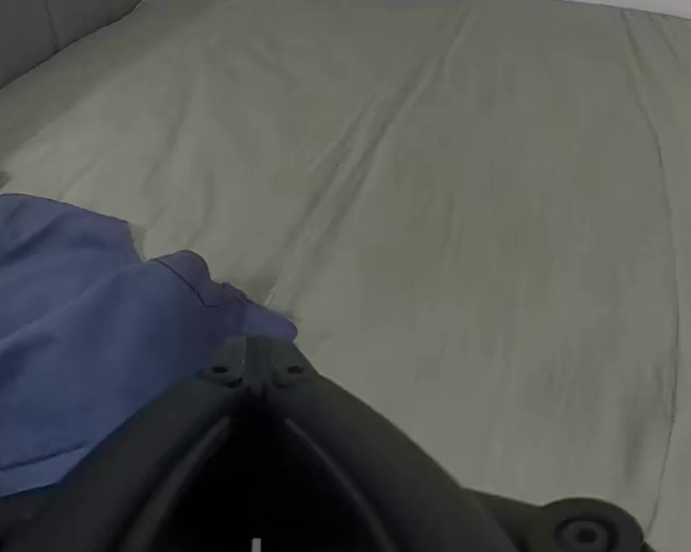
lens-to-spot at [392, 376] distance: 27 cm
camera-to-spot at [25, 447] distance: 22 cm
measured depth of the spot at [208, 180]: 39 cm
